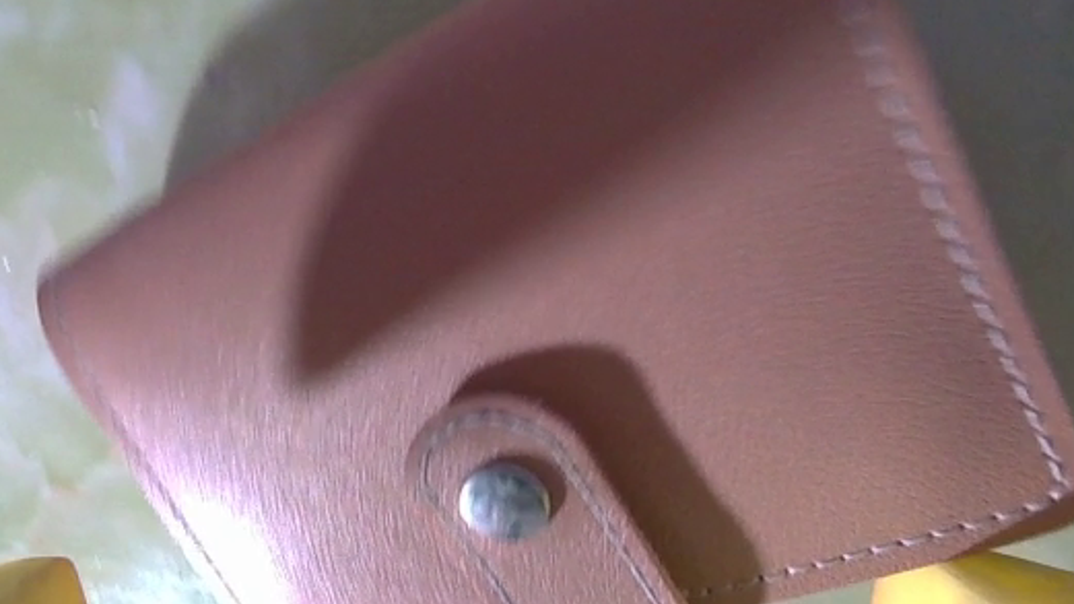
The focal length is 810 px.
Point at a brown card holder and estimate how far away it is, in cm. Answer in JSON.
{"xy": [625, 279], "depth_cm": 7.8}
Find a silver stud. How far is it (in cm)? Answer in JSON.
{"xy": [501, 499], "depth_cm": 8.5}
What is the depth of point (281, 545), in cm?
9.7
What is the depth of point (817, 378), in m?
0.08
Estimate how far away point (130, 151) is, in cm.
12.1
